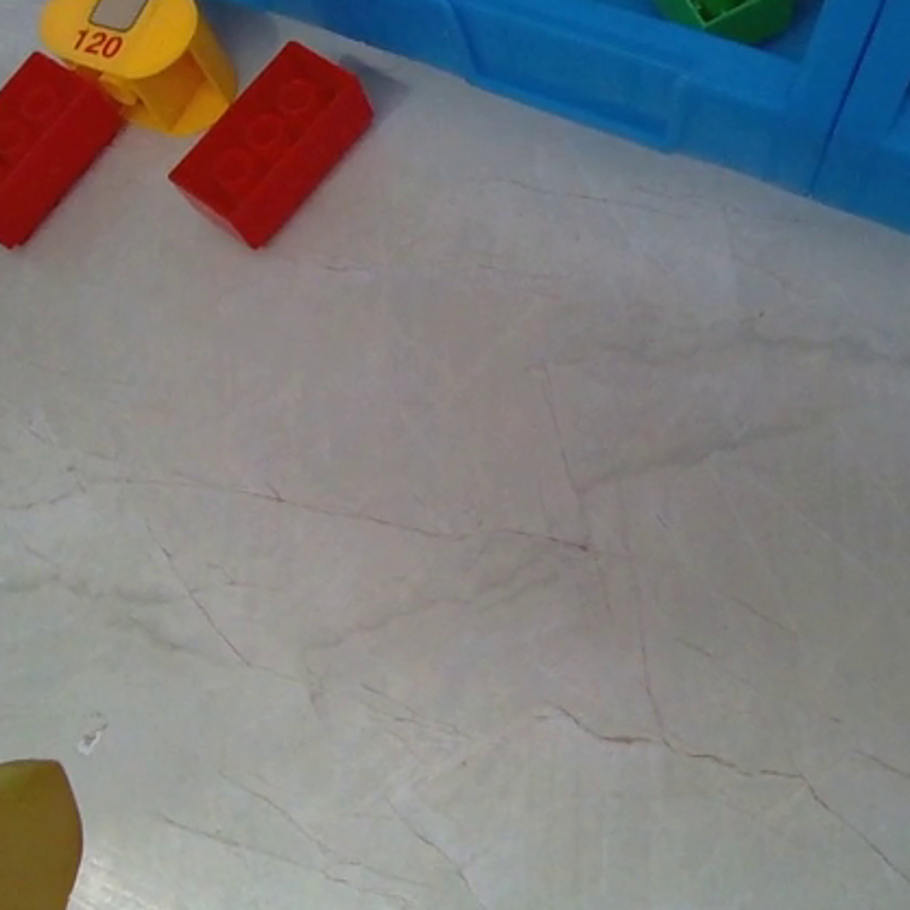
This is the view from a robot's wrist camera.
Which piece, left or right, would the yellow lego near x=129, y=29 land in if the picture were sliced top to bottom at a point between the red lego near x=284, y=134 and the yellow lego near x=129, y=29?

Left.

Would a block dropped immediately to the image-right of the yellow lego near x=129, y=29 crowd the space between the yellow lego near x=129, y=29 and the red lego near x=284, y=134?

Yes.

